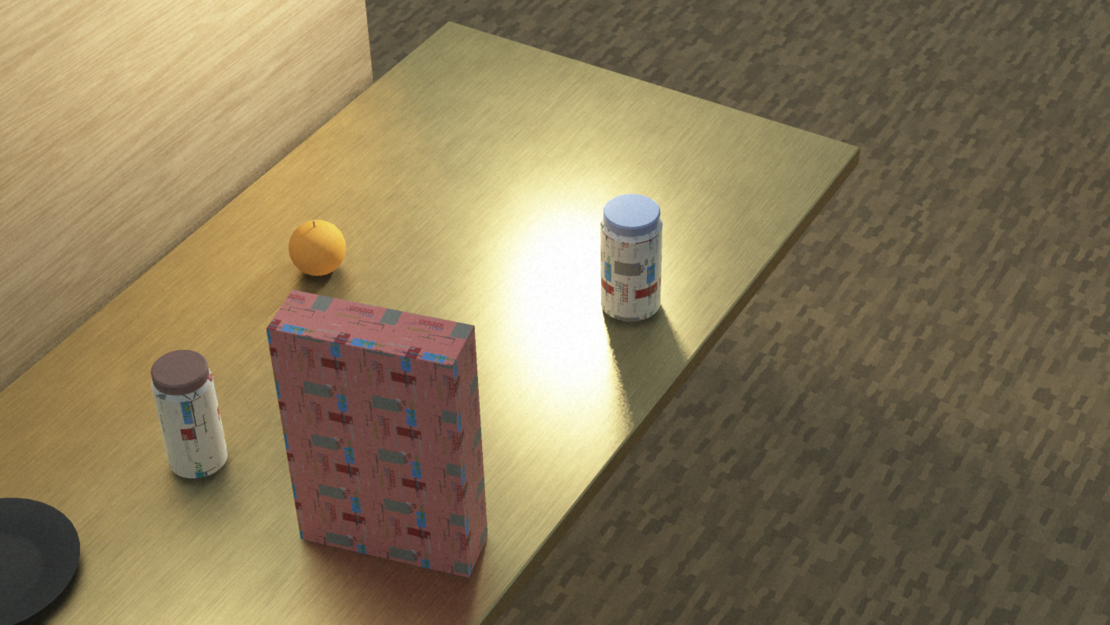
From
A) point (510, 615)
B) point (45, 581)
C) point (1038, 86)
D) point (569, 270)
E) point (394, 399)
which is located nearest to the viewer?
point (394, 399)

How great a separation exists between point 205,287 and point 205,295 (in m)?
0.016

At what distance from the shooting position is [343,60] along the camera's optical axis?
2756mm

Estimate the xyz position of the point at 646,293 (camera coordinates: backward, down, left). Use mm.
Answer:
(-2102, -22, -109)

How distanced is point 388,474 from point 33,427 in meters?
0.493

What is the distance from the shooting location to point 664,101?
2.491 meters

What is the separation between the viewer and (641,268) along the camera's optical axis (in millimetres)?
2073

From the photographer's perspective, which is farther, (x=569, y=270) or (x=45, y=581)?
(x=569, y=270)

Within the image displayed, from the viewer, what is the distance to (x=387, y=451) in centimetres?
174.2

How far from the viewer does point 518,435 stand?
1.988 metres

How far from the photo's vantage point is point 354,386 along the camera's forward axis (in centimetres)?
169.7

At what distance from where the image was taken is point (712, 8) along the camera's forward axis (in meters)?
4.378

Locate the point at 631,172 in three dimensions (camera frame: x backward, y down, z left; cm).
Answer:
(-236.4, -18.7, -10.2)

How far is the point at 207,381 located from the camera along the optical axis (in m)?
1.882

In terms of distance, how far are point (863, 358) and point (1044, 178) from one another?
73.5 centimetres

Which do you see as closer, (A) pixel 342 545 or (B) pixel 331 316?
(B) pixel 331 316

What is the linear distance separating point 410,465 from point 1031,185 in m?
2.397

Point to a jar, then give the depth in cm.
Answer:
(630, 257), 206.1 cm
